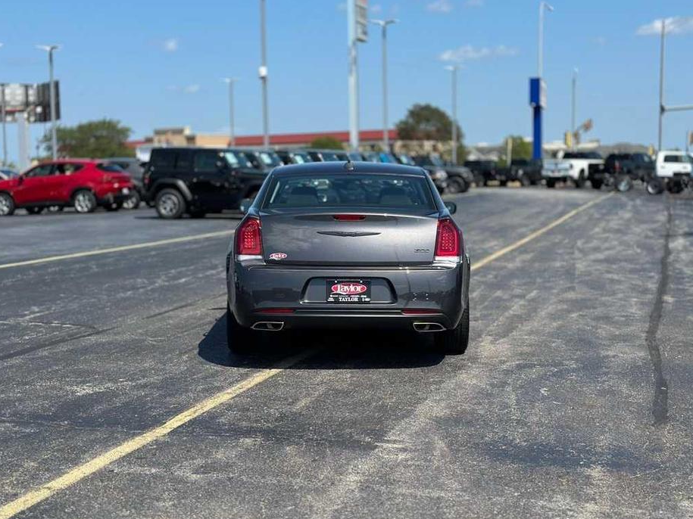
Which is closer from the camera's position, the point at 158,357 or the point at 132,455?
the point at 132,455

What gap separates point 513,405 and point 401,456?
53.7 inches

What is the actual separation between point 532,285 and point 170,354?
5.74 metres

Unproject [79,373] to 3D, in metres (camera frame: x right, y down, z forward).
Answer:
(-1.90, 0.81, 7.26)

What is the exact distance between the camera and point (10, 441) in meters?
5.45

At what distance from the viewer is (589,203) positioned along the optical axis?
36.3 metres

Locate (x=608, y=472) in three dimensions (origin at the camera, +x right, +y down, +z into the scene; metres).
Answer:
(1.28, 1.04, 4.95)

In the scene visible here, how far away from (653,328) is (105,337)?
4.91m

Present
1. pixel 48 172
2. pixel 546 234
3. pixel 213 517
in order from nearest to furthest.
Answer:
1. pixel 213 517
2. pixel 546 234
3. pixel 48 172

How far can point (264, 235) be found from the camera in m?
7.26

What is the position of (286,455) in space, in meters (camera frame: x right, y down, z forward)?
(-0.31, 1.00, 5.20)

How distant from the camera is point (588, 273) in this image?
13.8m

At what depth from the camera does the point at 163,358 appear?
7780 millimetres

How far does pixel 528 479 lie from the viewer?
4.82 m

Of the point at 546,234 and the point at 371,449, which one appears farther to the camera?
the point at 546,234

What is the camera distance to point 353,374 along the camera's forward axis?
7195 millimetres

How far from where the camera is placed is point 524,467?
197 inches

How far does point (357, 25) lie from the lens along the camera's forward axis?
57750mm

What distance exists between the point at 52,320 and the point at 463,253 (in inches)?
170

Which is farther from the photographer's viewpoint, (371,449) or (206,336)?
(206,336)

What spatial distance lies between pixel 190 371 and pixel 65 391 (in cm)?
96

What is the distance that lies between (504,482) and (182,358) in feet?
12.0

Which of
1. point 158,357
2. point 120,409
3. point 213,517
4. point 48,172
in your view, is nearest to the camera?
point 213,517
